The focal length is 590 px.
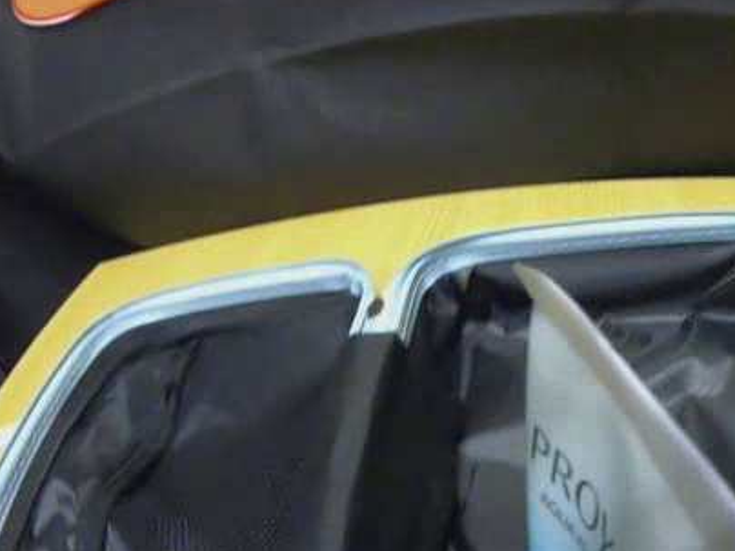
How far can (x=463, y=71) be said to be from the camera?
0.46m

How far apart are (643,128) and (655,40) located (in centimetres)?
9.3

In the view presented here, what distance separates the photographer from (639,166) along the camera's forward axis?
0.48 metres

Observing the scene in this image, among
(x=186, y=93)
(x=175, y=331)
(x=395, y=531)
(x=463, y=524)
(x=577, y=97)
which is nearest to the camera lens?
(x=395, y=531)

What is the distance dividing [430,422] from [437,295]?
8.9 centimetres

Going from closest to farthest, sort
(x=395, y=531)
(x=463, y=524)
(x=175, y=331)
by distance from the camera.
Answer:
(x=395, y=531) < (x=463, y=524) < (x=175, y=331)

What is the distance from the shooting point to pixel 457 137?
50.2 centimetres

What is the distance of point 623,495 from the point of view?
0.06m

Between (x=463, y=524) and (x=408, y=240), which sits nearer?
(x=463, y=524)

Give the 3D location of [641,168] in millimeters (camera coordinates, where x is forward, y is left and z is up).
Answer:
(477, -232, 118)

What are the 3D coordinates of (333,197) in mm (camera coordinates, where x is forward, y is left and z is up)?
(566, 36, 85)

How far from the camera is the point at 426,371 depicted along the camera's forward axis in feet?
0.89

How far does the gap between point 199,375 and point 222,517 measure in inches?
4.42

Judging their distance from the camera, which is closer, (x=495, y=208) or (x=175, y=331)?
(x=175, y=331)

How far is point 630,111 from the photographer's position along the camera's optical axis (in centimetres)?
44.6

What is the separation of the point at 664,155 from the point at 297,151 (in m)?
0.33

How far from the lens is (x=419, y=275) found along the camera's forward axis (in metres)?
0.31

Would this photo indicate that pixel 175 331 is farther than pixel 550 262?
Yes

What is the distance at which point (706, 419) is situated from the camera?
0.23m

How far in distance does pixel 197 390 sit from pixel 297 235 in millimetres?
264

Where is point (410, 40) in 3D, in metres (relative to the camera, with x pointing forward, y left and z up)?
(0.456, -0.014, 0.221)

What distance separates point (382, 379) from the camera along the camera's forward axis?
241mm

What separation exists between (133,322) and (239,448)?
0.15 meters
